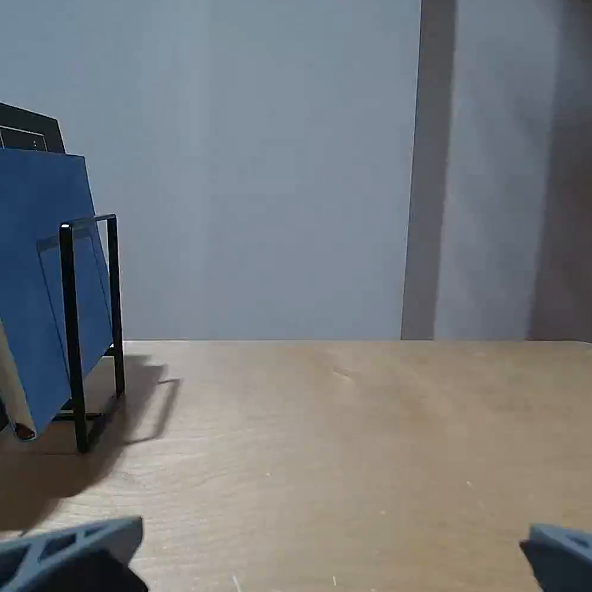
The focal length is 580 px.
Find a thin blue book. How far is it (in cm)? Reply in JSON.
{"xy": [5, 203], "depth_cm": 27.4}
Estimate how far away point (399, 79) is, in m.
1.339
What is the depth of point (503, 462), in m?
0.371
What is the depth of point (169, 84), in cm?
143.1
